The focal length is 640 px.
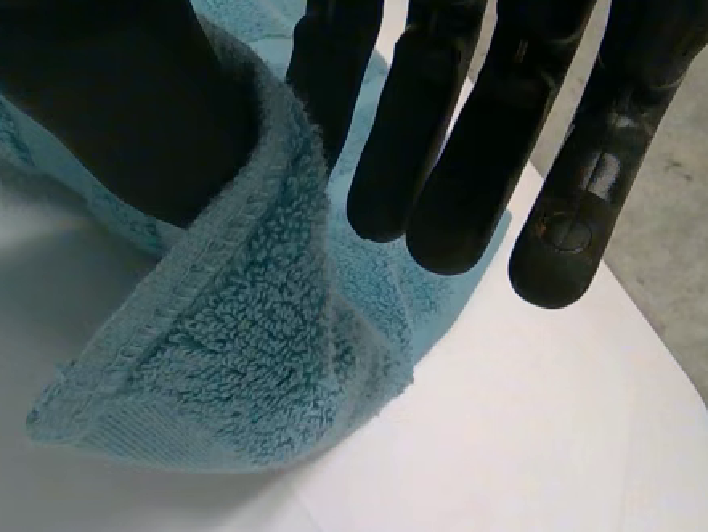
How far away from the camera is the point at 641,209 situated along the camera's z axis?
0.63 metres

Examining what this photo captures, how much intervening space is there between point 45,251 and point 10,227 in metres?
0.01

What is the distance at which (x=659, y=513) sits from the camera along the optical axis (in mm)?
394

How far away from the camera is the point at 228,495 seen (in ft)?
0.56

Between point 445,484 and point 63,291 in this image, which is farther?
point 445,484

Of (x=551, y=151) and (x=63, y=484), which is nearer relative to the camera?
(x=63, y=484)

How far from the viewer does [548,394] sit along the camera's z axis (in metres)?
0.36

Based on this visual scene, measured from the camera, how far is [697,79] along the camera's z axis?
0.58 meters

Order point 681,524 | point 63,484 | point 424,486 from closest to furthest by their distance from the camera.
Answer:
point 63,484 < point 424,486 < point 681,524

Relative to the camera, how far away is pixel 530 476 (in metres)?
0.29

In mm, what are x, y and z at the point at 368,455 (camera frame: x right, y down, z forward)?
(5, 66, 220)

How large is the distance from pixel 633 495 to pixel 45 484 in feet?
1.14

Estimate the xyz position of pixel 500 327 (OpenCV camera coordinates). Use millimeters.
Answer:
(82, 34, 355)

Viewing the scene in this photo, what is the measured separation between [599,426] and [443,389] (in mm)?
166

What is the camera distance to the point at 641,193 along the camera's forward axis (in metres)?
0.63

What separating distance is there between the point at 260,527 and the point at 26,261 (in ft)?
0.31

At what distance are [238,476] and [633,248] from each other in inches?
22.56

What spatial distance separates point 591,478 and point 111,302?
28.0cm

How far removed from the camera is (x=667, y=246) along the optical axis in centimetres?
63.1

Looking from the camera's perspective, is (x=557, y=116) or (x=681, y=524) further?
(x=557, y=116)

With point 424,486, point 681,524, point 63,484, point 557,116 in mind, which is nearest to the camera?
point 63,484

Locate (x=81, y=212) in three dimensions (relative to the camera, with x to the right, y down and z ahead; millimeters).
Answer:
(-79, -15, 183)

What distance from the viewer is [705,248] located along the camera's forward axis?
616mm
